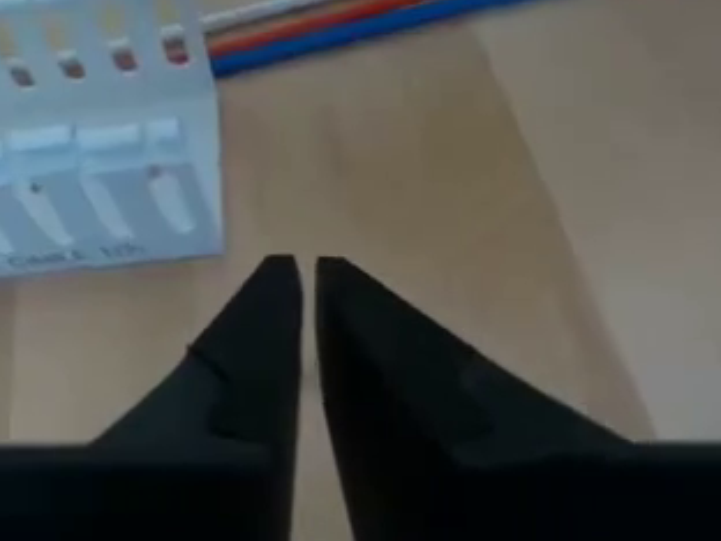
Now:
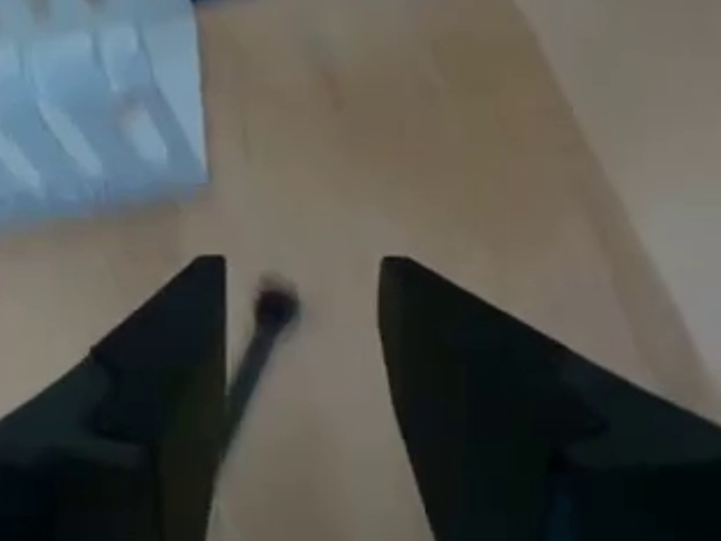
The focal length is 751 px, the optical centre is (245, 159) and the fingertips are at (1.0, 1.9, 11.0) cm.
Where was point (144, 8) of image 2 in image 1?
[171, 81]
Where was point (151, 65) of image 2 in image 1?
[184, 147]
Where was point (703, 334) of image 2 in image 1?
[653, 401]
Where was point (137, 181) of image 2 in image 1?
[159, 245]
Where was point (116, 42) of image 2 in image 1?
[156, 126]
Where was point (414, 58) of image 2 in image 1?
[412, 142]
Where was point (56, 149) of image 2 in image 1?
[87, 209]
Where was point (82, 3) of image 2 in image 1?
[114, 72]
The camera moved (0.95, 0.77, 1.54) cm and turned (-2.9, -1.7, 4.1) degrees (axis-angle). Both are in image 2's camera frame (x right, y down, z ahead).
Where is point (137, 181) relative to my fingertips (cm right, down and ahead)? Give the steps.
Match in image 1: (159, 245)
Lens distortion: small
Corrected for the turn = (159, 245) rotated by (2.9, 1.7, -4.1) degrees = (187, 212)
Parallax in x = 187 - 137 = 50 px
Pixels from centre = 187 - 245 = -58 px
Depth = (focal length * move right - pixels from centre * move ahead) / parallax = (751 * 0.95 - (-58) * 1.54) / 50 = (713.45 - (-89.32)) / 50 = 802.77 / 50 = 16.1 cm
Right of the camera = (x - centre x) * depth / focal length = (137 - 245) * 16.1 / 751 = -2.3 cm
Down from the camera = (y - centre y) * depth / focal length = (181 - 159) * 16.1 / 751 = 0.5 cm
Offset = (right, down, depth) - fingertips = (-2.3, 0.5, 16.1) - (1.0, 1.9, 11.0) = (-3.3, -1.4, 5.1) cm
Between the fingers? no
